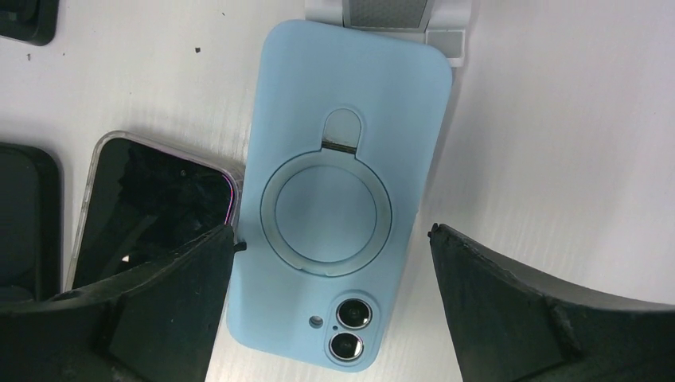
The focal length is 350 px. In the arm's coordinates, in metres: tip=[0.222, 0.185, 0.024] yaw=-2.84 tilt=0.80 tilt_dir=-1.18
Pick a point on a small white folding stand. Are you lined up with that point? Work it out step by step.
Small white folding stand: pixel (427, 21)
Going straight down, the gripper lands at: (332, 230)
Error right in the image: about 0.038 m
Error up in the image: about 0.085 m
Image right, in the arm's axes = (cos(yaw), sin(yaw)) = (cos(-2.84), sin(-2.84)) = (-0.955, -0.297)
Image up, in the arm's axes = (-sin(yaw), cos(yaw)) = (0.297, -0.955)
Move = error right * image right + error up * image up = 0.038 * (-0.955, -0.297) + 0.085 * (0.297, -0.955) = (-0.011, -0.092) m
Goal = tip + move = (0.222, 0.185) + (-0.011, -0.092) = (0.211, 0.093) m
Length of the move = sqrt((-0.011)^2 + (-0.092)^2) = 0.093 m
Lined up (within 0.02 m)? 0.093 >= 0.02, so no
